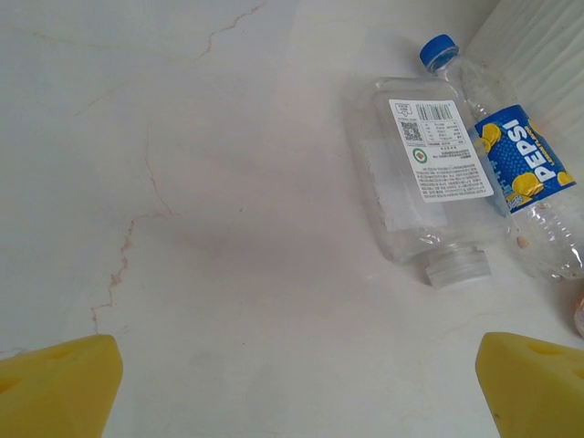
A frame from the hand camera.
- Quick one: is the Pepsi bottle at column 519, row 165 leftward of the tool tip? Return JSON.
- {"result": false}
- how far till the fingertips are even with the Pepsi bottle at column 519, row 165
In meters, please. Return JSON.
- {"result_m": 0.197}
